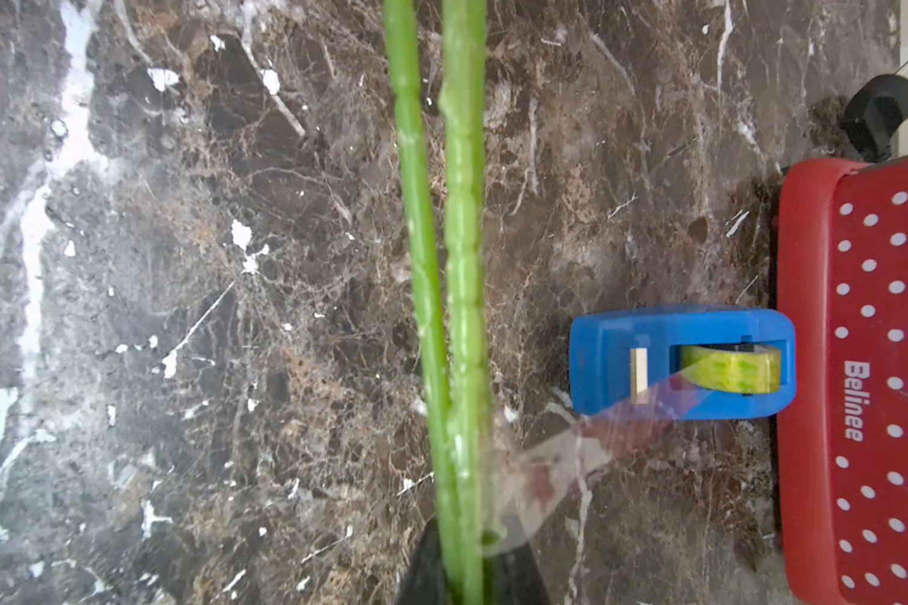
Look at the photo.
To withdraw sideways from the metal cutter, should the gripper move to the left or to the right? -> left
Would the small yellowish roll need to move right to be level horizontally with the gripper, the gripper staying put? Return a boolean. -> false
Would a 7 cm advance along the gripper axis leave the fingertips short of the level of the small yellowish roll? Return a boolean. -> true
